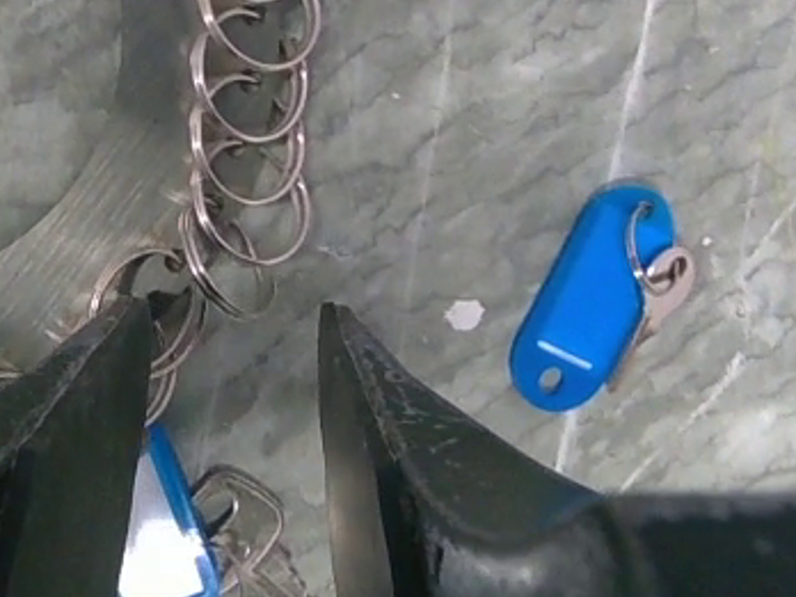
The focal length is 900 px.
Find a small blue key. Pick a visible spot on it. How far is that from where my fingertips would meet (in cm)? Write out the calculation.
Where the fingertips would meet: at (275, 327), depth ≈ 14.9 cm
Small blue key: at (582, 323), depth ≈ 17.8 cm
Forward = object depth − fingertip depth = 17.8 − 14.9 = 2.9 cm
Right of the fingertips ≈ 6.1 cm
Down from the fingertips ≈ 0.3 cm
Distance = √(forward² + right² + down²) = √(2.9² + 6.1² + 0.3²) = 6.8 cm
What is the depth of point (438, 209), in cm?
17.1
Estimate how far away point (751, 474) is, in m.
0.20
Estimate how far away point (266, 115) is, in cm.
16.0
